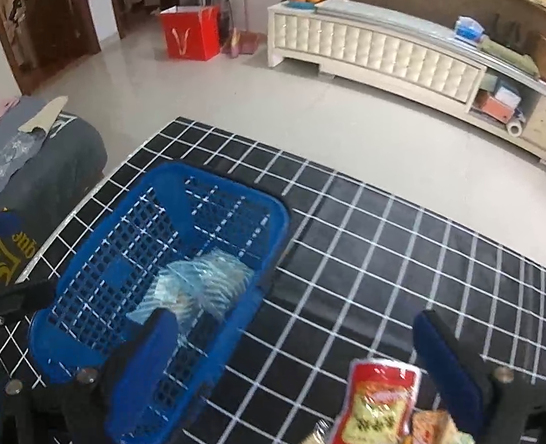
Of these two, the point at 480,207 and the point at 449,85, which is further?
the point at 449,85

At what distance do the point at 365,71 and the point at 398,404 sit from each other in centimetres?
151.3

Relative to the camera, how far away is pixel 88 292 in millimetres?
271

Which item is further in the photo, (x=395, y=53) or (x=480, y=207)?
(x=395, y=53)

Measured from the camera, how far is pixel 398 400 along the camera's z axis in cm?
25.3

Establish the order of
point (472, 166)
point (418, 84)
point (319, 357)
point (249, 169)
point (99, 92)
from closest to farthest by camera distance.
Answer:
point (319, 357) < point (249, 169) < point (472, 166) < point (418, 84) < point (99, 92)

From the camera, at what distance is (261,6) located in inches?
64.98

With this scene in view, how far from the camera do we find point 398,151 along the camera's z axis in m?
1.165

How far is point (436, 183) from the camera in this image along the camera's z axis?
1062 millimetres

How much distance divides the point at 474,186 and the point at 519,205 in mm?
245

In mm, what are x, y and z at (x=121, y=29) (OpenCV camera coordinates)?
(-1572, -1942, 2322)

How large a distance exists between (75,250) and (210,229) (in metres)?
0.237

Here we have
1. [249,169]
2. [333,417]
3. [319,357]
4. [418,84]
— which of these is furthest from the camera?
[418,84]

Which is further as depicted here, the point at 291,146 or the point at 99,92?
the point at 99,92

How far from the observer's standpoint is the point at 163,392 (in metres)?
0.290

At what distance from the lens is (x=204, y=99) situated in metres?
1.450

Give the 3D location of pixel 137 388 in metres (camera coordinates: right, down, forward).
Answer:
(-0.041, 0.049, 0.073)

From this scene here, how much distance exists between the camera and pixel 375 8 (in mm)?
1244

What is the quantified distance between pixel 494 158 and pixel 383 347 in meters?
1.324

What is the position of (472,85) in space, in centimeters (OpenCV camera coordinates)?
(93.9, -66.4, 109.9)

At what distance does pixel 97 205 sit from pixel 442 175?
1186 mm

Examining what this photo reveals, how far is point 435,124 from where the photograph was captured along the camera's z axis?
50.32 inches

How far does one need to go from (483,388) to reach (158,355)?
3.95 inches
